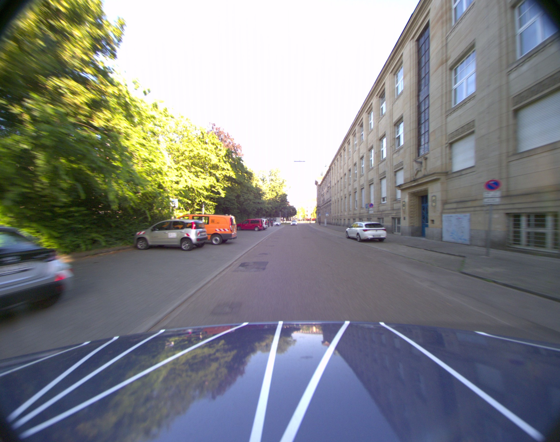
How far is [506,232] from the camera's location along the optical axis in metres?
8.04

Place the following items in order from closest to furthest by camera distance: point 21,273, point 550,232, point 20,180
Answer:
point 21,273 < point 20,180 < point 550,232

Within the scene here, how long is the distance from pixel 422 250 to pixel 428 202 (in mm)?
4360

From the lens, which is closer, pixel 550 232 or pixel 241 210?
pixel 550 232

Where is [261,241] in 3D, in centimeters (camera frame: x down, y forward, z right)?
(149, 1613, -157)

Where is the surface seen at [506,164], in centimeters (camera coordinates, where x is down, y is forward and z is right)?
(-241, 811, 931)

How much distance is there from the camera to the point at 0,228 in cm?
576

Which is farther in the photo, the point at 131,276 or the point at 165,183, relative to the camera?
the point at 165,183

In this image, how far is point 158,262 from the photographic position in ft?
25.7

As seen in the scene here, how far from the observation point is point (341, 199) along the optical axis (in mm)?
40790

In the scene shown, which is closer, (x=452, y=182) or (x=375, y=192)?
(x=452, y=182)

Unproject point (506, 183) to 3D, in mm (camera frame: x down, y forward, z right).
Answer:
(-1626, 8166, 9340)

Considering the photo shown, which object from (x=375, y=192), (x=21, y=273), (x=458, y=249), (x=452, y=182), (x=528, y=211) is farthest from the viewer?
(x=375, y=192)

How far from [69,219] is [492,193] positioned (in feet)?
51.0

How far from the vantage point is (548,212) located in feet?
21.8

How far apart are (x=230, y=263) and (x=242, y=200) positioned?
23821 mm

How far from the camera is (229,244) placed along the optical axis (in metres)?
13.7

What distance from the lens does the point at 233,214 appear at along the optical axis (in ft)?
104

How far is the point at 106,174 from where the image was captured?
5575mm

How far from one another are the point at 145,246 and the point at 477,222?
1613 cm

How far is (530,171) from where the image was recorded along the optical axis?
7316 millimetres

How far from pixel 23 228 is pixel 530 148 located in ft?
59.1

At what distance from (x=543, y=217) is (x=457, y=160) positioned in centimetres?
518
